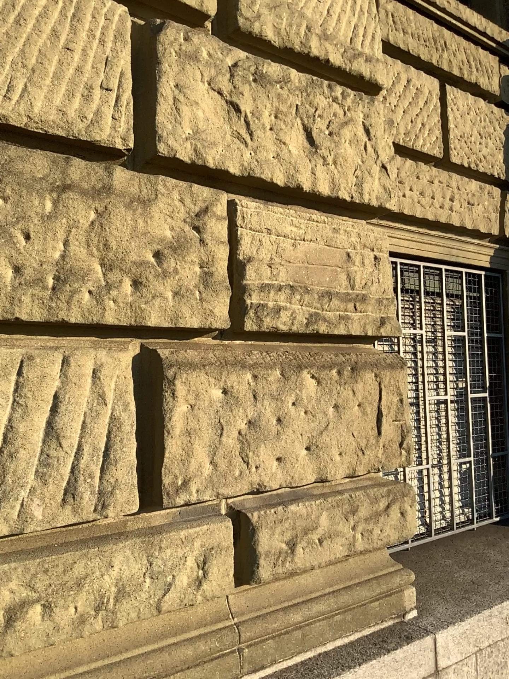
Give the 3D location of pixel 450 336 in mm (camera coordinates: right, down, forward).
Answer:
(1153, 28, 3291)

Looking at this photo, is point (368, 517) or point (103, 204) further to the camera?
point (368, 517)

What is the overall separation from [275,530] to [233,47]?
5.20ft

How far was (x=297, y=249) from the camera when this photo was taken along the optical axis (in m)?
1.98

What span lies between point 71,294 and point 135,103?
65cm

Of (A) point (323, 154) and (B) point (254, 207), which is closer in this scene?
(B) point (254, 207)

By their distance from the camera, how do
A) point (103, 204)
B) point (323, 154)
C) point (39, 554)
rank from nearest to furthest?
1. point (39, 554)
2. point (103, 204)
3. point (323, 154)

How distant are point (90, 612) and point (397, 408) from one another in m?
1.29

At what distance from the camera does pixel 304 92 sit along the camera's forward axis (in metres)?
2.03

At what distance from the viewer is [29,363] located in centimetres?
140

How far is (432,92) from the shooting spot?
10.1 ft

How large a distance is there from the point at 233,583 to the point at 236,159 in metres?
1.32

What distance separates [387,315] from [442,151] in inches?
56.5

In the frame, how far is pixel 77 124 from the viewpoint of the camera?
5.06 feet

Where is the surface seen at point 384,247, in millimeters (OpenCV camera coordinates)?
(545, -355, 2342)

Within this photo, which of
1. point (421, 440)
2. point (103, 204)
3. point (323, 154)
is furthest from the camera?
point (421, 440)

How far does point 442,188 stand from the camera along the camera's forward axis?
10.2 ft

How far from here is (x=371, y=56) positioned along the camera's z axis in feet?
7.91

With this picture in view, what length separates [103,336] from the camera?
1578 mm

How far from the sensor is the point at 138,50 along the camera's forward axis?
1.69 meters

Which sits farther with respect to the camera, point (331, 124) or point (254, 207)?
point (331, 124)

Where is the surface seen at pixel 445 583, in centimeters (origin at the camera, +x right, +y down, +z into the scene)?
(81, 107, 239)

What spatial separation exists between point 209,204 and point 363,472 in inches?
43.3
